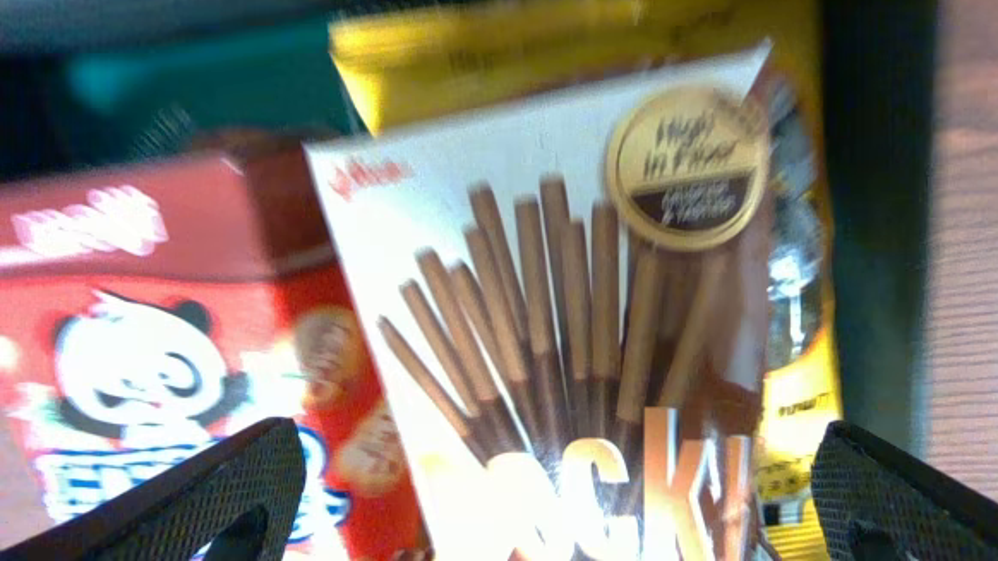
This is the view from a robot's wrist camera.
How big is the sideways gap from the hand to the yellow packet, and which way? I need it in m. 0.024 metres to the left
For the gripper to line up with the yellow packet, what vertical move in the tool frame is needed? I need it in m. 0.057 metres up
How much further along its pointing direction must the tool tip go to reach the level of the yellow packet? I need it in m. 0.048 metres
